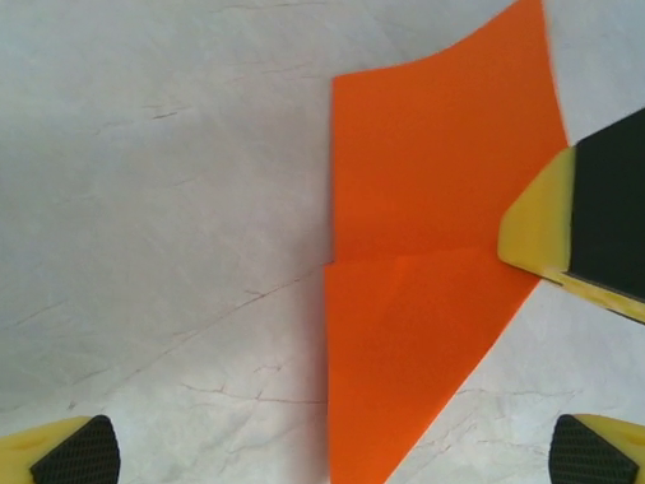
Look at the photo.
nearer the camera? the spot at [449, 175] or the spot at [349, 1]
Answer:
The spot at [449, 175].
Which is farther from the spot the photo was taken from, the spot at [258, 460] or the spot at [390, 166]?
Answer:
The spot at [390, 166].
what depth is the spot at [75, 280] at
Answer in centimetres.
Answer:
Around 16.9 centimeters.
Depth reading at the spot at [100, 366] in centimetres?
Answer:
Around 16.7 centimeters.
How far does the spot at [116, 474] lie from the point of view of this shot in centimetres?
Answer:
Around 9.4 centimeters.
